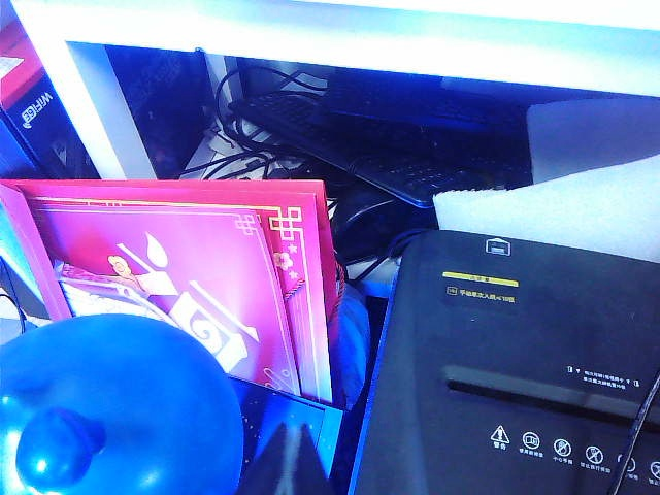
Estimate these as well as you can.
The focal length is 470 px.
Distance from camera to the point at (146, 297): does it exceed 100 cm? Yes or no?
no
depth of the point at (608, 366)
Round it.
The camera is 36 cm from the point at (608, 366).
I need the depth offset of the point at (213, 86) relative to the point at (324, 54), please. Round it.
The point at (213, 86) is 42 cm farther back.
camera to the point at (202, 76) distance pls
Round it.
Roughly 78 cm.
Depth estimate for the point at (191, 137), please. Round it.
Its depth is about 77 cm.
Compute the norm of the vector from the point at (146, 297) to the point at (213, 86). Round it.
I'd say 45 cm.
How far from the camera would you say the point at (636, 218) is? Round it.
That's 44 cm.
